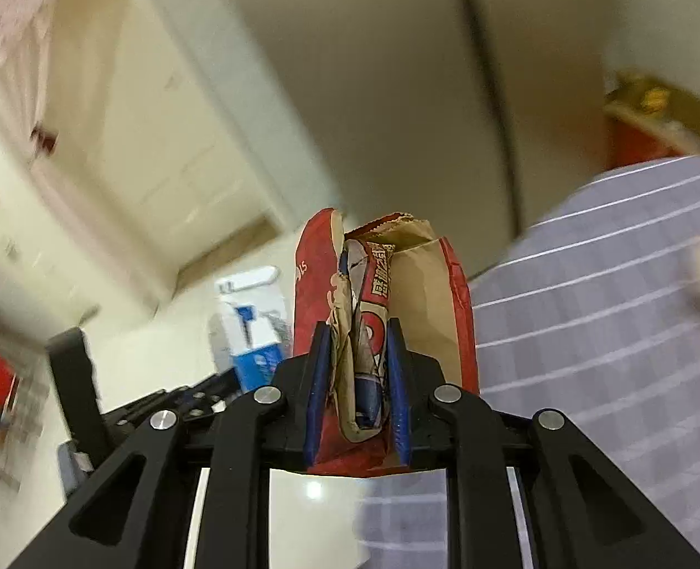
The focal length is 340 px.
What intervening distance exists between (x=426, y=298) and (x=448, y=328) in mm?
16

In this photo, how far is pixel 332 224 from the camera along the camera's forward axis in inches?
5.98

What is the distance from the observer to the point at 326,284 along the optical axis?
14.1cm

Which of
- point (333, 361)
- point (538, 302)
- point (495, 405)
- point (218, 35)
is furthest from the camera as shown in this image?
point (218, 35)

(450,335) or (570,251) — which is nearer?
(450,335)

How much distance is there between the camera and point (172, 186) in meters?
1.66

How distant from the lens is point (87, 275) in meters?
1.54

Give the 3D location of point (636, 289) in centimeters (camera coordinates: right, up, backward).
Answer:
(21.3, -1.1, -19.0)

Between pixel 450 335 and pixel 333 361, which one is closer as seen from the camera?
pixel 333 361

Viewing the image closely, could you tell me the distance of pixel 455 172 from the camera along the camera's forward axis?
795mm

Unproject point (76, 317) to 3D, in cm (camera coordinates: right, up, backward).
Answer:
(-243.2, -38.4, -232.6)

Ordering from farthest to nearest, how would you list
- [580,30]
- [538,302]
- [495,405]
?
[580,30] → [538,302] → [495,405]

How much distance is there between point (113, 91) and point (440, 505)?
6.225 ft

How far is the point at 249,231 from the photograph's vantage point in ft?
6.34

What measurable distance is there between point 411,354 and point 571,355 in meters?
0.16

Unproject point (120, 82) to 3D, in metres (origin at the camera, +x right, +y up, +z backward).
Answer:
(-1.128, 0.928, -1.154)

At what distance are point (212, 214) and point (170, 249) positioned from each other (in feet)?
1.30

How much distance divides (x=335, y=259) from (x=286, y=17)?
581 mm

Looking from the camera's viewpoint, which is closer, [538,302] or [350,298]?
[350,298]

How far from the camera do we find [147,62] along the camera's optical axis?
1.13 metres

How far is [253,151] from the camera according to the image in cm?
139.2

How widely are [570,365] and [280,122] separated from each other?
1.43m

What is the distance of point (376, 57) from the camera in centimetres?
56.1
